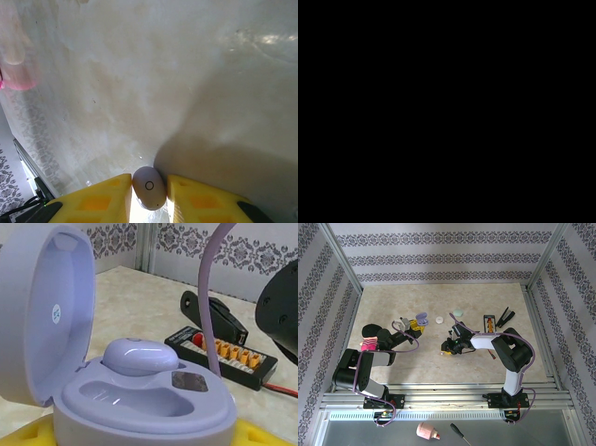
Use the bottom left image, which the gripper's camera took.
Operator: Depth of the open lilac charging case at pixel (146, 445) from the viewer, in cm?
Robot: 6.3 cm.
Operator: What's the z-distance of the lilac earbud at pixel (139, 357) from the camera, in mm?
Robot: 97 mm.
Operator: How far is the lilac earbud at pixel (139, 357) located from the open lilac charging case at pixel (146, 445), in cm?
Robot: 3.6 cm.
